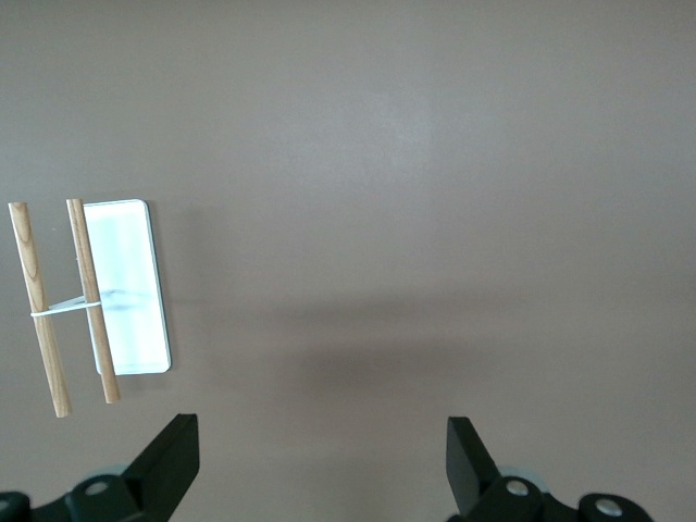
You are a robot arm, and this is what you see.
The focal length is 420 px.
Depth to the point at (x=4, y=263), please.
58.7 cm or so.
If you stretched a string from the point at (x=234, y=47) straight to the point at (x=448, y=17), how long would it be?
That's roughly 26.6 cm.
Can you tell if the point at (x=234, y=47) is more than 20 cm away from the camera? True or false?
true
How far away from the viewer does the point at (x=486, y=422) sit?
About 57.6 cm.
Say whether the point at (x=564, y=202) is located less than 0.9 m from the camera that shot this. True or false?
true
